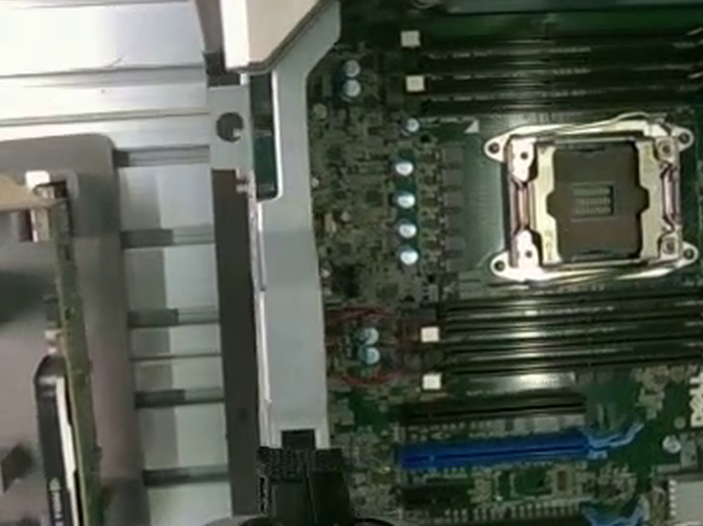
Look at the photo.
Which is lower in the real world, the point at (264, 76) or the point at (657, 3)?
The point at (657, 3).
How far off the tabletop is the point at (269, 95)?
15 centimeters.
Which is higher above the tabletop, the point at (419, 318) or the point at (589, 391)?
The point at (419, 318).
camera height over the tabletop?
37 centimeters.
